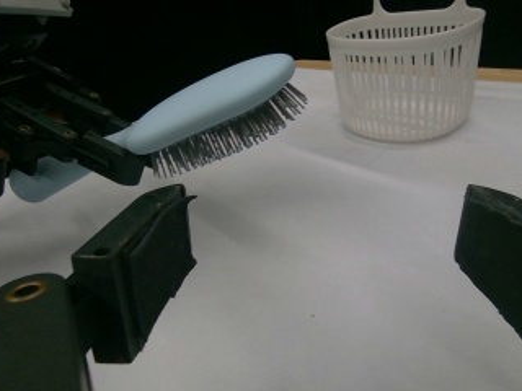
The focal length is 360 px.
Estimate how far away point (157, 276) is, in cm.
7.8
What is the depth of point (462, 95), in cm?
30.3
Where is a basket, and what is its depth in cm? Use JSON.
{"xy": [403, 52], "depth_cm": 27.0}
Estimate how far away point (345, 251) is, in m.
0.228
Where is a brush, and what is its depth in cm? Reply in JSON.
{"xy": [234, 109], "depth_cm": 20.7}
